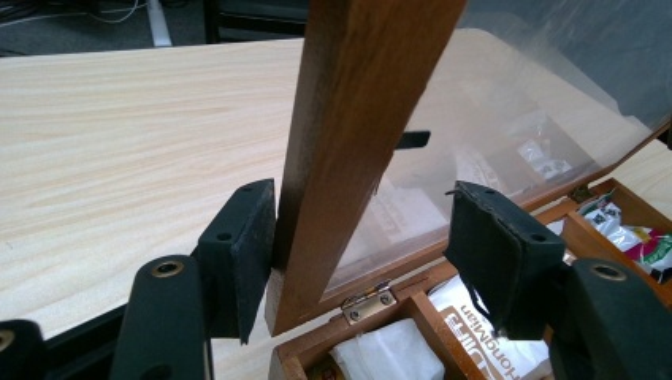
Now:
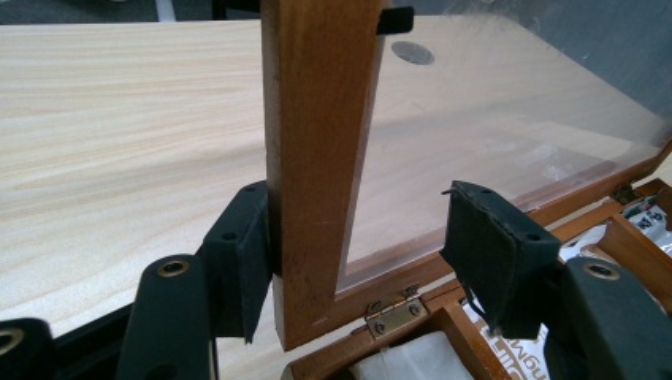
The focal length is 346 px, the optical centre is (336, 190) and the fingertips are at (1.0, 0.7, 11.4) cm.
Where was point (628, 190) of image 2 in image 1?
[584, 190]
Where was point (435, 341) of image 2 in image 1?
[404, 327]
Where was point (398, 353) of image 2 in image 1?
[371, 338]
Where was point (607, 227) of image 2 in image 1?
[564, 223]
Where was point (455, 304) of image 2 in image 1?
[420, 294]
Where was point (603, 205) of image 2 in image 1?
[560, 203]
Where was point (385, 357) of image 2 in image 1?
[360, 340]
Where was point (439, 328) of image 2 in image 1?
[408, 316]
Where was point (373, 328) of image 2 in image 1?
[348, 316]
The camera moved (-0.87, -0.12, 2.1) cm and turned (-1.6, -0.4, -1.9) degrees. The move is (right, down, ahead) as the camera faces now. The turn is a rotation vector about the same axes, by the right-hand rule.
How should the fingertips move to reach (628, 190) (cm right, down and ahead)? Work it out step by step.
Same point in image 1: (584, 190)
Lens distortion: small
With the camera's turn undone = (584, 190) rotated by (1.6, 0.4, 1.9) degrees = (588, 189)
Parallax in x = 588 - 628 = -40 px
Pixels from centre = 588 - 336 = 252 px
Depth = (focal length * move right - pixels from centre * move ahead) / parallax = (346 * (-0.87) - 252 * 2.1) / (-40) = (-301.02 - 529.2) / (-40) = -830.22 / (-40) = 20.8 cm
Right of the camera ≈ 17.8 cm
Down from the camera ≈ 0.0 cm
Offset = (right, down, depth) - fingertips = (17.8, 0.0, 20.8) - (1.0, 0.7, 11.4) = (16.8, -0.7, 9.4) cm
Would closing now pinch that exact spot? no
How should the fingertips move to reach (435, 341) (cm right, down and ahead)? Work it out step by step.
Same point in image 1: (404, 327)
Lens distortion: small
With the camera's turn undone = (404, 327) rotated by (1.6, 0.4, 1.9) degrees = (401, 318)
Parallax in x = 401 - 435 = -34 px
Pixels from centre = 401 - 336 = 65 px
Depth = (focal length * move right - pixels from centre * move ahead) / parallax = (346 * (-0.87) - 65 * 2.1) / (-34) = (-301.02 - 136.5) / (-34) = -437.52 / (-34) = 12.9 cm
Right of the camera = (x - centre x) * depth / focal length = (435 - 336) * 12.9 / 346 = 3.7 cm
Down from the camera = (y - centre y) * depth / focal length = (341 - 190) * 12.9 / 346 = 5.6 cm
Offset = (right, down, depth) - fingertips = (3.7, 5.6, 12.9) - (1.0, 0.7, 11.4) = (2.7, 4.9, 1.5) cm
Would closing now pinch that exact spot? no
